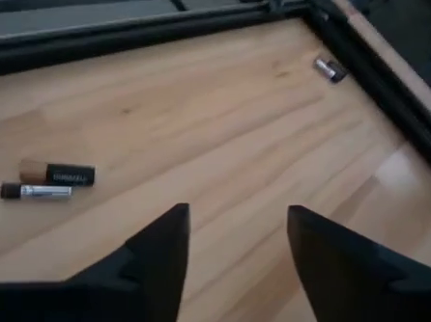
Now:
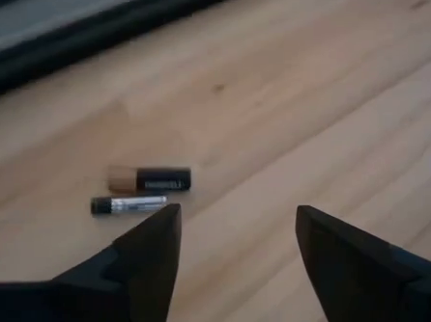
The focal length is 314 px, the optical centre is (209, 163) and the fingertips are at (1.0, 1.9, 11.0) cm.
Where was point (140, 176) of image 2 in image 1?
[49, 169]
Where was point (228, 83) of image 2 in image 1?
[134, 108]
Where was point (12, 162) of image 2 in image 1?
out of view
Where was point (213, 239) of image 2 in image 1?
[109, 225]
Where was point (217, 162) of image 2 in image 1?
[119, 166]
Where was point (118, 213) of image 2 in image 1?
[26, 198]
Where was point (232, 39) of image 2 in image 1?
[140, 77]
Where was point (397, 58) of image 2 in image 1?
[263, 108]
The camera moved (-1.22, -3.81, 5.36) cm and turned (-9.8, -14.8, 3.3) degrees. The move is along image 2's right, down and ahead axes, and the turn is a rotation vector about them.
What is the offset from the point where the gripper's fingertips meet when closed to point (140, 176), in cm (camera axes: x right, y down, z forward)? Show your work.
Same point in image 1: (49, 169)
Lens distortion: small
Corrected for the turn = (49, 169) rotated by (9.8, 14.8, -3.3) degrees = (139, 123)
Shift in y = 123 - 176 = -53 px
Pixels from centre = 123 - 163 = -40 px
Depth = (focal length * move down - pixels from centre * move ahead) / shift = (314 * (-3.81) - (-40) * 5.36) / (-53) = (-1196.34 - (-214.4)) / (-53) = -981.94 / (-53) = 18.5 cm
Right of the camera = (x - centre x) * depth / focal length = (140 - 209) * 18.5 / 314 = -4.1 cm
Down from the camera = (y - centre y) * depth / focal length = (176 - 163) * 18.5 / 314 = 0.8 cm
From the fingertips = (right, down, depth) - fingertips = (-4.1, 0.8, 18.5) - (1.0, 1.9, 11.0) = (-5.1, -1.1, 7.5) cm
Between the fingers? no
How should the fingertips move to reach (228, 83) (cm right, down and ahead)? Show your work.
Same point in image 1: (134, 108)
Lens distortion: small
Corrected for the turn = (134, 108) rotated by (9.8, 14.8, -3.3) degrees = (211, 55)
Shift in y = 55 - 83 = -28 px
Pixels from centre = 55 - 163 = -108 px
Depth = (focal length * move down - pixels from centre * move ahead) / shift = (314 * (-3.81) - (-108) * 5.36) / (-28) = (-1196.34 - (-578.88)) / (-28) = -617.46 / (-28) = 22.1 cm
Right of the camera = (x - centre x) * depth / focal length = (228 - 209) * 22.1 / 314 = 1.3 cm
Down from the camera = (y - centre y) * depth / focal length = (83 - 163) * 22.1 / 314 = -5.6 cm
From the fingertips = (right, down, depth) - fingertips = (1.3, -5.6, 22.1) - (1.0, 1.9, 11.0) = (0.3, -7.5, 11.1) cm
Between the fingers? no
